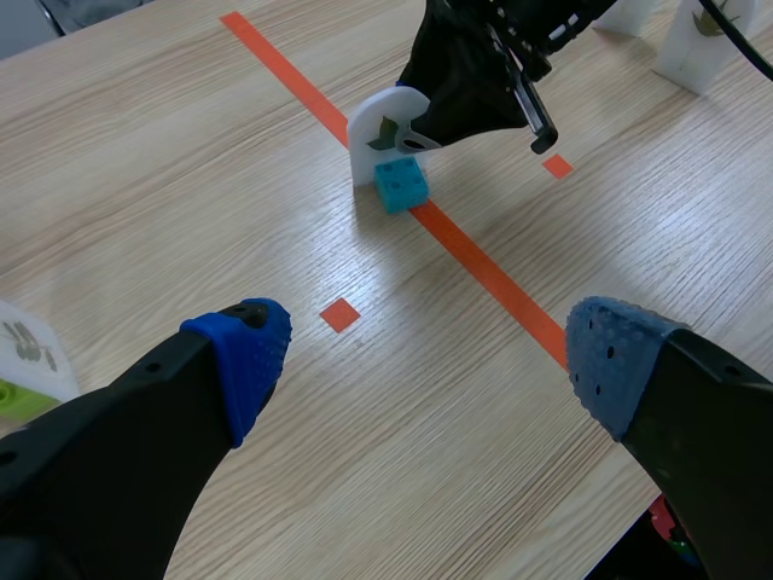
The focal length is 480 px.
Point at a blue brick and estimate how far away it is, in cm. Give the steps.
Location: (401, 184)
Endpoints: (394, 161), (408, 208)
Apparent size = √((408 - 394)² + (208 - 161)²) = 49 px
Real size ≈ 3.7 cm
Distance = focal length × real size / apparent size = 480 × 3.7 / 49 = 36.2 cm
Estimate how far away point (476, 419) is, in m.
0.29
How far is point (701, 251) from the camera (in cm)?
34.6
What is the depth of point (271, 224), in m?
0.35
